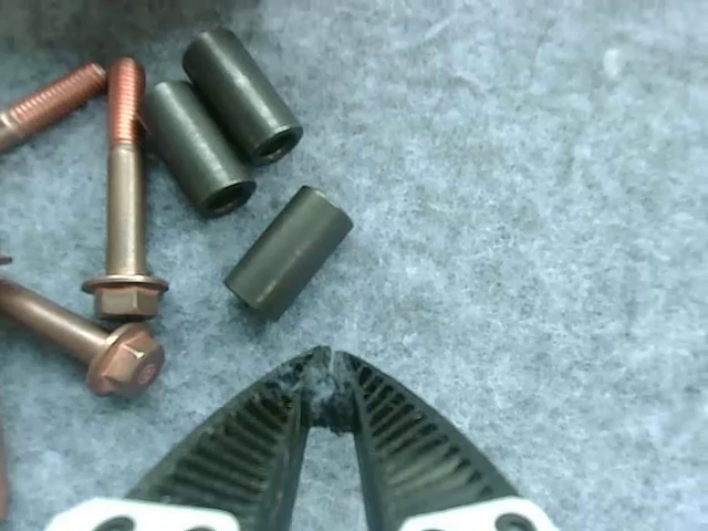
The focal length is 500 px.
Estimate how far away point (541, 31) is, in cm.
15.3
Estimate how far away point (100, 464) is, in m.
0.132
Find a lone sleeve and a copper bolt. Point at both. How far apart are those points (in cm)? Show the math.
Lone sleeve: at (290, 250), depth ≈ 12.5 cm
Copper bolt: at (125, 188), depth ≈ 13.4 cm
Gap in the image plane ≈ 4.8 cm
Depth gap = 13.4 - 12.5 = 0.9 cm
Straight-line distance = √(gap in the image plane² + depth gap²) = √(4.8² + 0.9²) = 4.9 cm
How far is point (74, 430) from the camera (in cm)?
13.3
